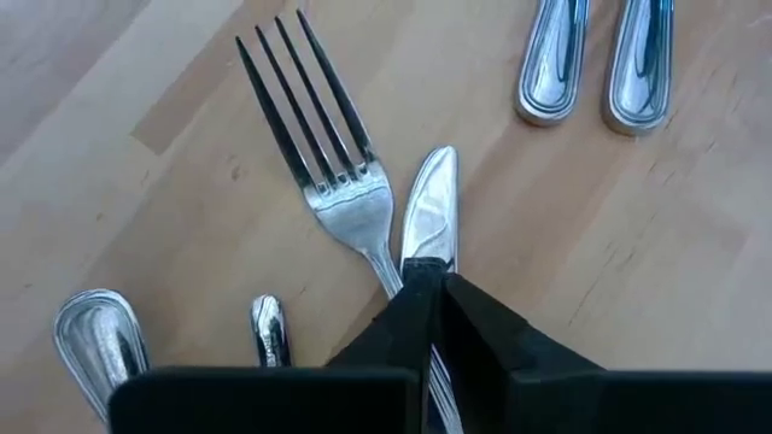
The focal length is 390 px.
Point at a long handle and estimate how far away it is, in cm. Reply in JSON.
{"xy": [379, 257], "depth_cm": 13.0}
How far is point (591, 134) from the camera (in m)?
0.14
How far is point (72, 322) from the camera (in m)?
0.12
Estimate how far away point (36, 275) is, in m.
0.13
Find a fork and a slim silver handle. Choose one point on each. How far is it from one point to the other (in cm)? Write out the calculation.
Fork: pixel (350, 199), depth ≈ 13.3 cm
Slim silver handle: pixel (636, 103), depth ≈ 13.8 cm
Gap across the image ≈ 10.7 cm
Depth gap = 13.8 − 13.3 = 0.5 cm
Distance = √(gap across the image² + depth gap²) = √(10.7² + 0.5²) = 10.7 cm
